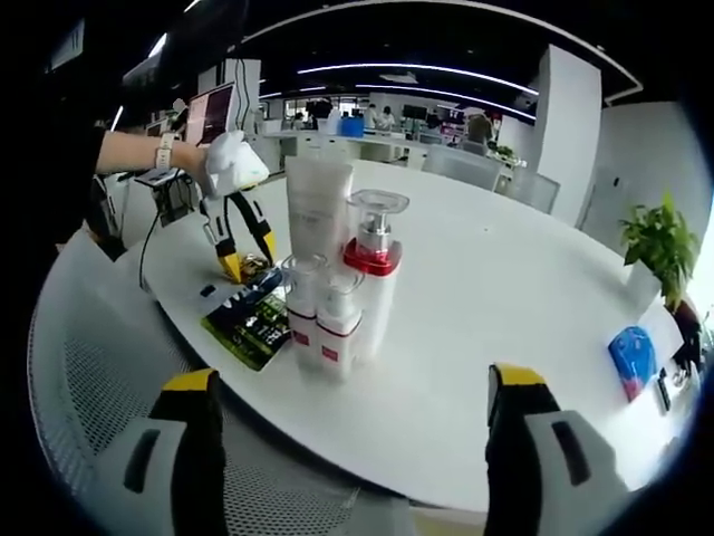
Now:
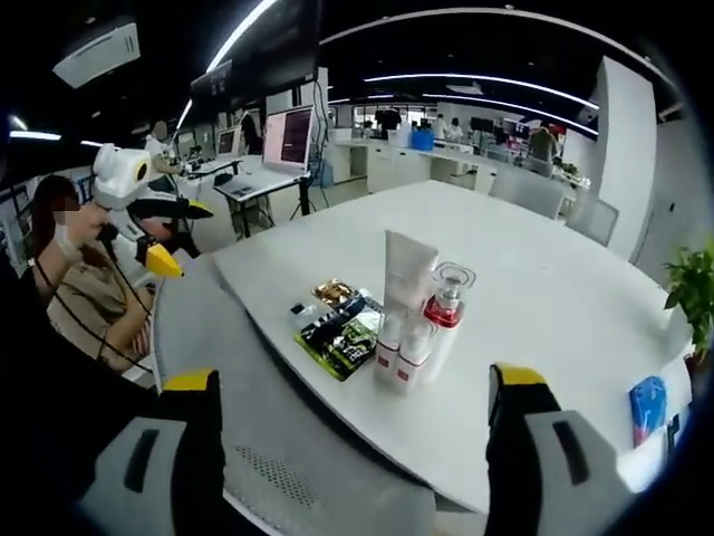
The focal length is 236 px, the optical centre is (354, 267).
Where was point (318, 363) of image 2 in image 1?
[229, 351]
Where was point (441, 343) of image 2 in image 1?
[376, 302]
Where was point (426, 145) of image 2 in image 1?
[356, 132]
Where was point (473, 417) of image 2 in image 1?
[437, 398]
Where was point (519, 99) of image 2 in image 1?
[454, 87]
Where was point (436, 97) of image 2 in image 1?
[369, 88]
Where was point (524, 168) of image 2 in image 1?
[458, 149]
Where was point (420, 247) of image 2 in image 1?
[327, 167]
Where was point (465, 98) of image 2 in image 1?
[399, 88]
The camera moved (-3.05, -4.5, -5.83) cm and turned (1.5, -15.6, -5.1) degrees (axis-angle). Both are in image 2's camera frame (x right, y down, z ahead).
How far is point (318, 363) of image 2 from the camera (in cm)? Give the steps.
Match in image 1: (229, 351)
Lens distortion: too large to triangulate
Estimated depth ≈ 30.6 cm
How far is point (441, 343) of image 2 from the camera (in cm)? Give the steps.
Match in image 1: (376, 302)
Lens distortion: too large to triangulate
Estimated depth ≈ 21.9 cm
